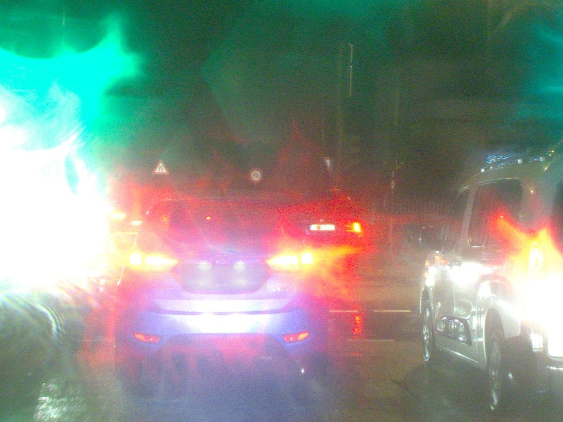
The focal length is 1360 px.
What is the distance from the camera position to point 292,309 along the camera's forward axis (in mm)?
10244

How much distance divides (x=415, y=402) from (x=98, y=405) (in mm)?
2387

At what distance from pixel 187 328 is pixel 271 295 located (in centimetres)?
68

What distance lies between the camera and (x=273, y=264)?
10235 mm

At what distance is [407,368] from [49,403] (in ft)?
12.4

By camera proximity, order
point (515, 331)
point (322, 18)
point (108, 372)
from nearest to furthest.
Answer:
1. point (515, 331)
2. point (108, 372)
3. point (322, 18)

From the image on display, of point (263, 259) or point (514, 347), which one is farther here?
point (263, 259)

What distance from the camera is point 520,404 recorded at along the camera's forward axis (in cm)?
881

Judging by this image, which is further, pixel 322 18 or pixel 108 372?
pixel 322 18

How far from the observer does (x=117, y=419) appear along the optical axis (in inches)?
398

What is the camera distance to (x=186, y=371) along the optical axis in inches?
400

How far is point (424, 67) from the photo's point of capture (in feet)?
205

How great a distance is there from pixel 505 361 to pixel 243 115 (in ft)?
156

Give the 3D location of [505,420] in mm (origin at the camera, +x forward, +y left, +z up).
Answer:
(8246, -1364, -1266)

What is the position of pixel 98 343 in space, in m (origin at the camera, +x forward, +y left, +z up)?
(10.13, 1.35, -0.98)

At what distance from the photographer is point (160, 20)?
58.3m

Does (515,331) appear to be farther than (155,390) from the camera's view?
No

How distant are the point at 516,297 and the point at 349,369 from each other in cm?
185

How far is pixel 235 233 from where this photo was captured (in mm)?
10252

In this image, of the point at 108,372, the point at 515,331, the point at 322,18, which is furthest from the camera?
the point at 322,18

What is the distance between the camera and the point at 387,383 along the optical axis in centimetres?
1022

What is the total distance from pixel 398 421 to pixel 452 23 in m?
55.2

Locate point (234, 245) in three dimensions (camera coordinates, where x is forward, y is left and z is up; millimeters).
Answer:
(10227, 352, -259)
